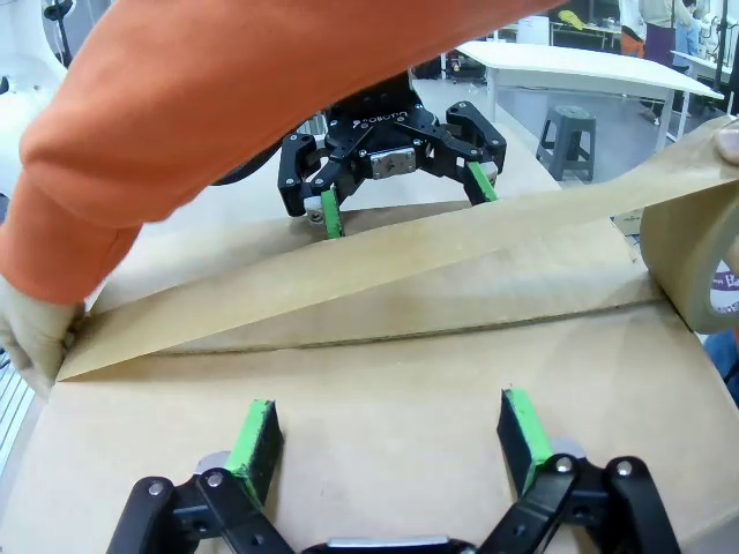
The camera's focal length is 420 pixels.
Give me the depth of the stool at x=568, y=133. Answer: 2.118 meters
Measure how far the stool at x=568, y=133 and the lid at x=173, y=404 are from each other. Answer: 2.497 meters
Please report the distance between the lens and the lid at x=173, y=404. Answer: 0.167 meters
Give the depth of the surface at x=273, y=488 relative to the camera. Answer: 0.138 meters
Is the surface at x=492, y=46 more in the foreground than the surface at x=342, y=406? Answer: nope
